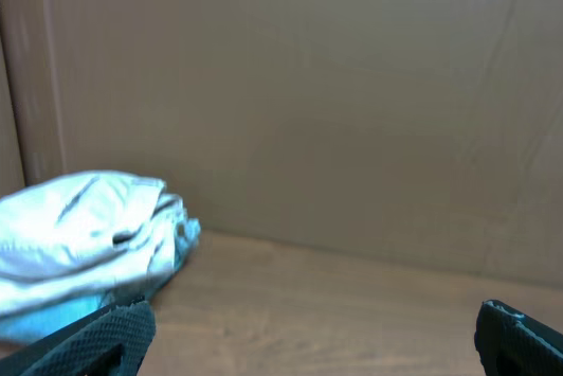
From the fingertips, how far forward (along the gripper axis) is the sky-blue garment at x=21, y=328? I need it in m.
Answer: 0.161 m ahead.
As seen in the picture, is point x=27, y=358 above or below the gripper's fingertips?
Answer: Point x=27, y=358 appears below the gripper's fingertips in the picture.
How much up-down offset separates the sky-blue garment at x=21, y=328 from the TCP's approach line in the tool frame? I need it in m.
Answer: It's 0.186 m down.
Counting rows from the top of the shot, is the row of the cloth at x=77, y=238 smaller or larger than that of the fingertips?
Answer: The row number is smaller for the cloth at x=77, y=238.
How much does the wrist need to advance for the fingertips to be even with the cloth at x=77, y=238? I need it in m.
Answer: 0.249 m along the approach axis.
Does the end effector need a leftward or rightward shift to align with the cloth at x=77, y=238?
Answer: Confirmed: left.
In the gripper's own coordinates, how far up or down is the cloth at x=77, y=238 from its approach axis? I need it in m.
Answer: The gripper should go 0.144 m down.
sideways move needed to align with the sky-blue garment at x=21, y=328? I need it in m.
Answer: Close to 0.279 m to the left.
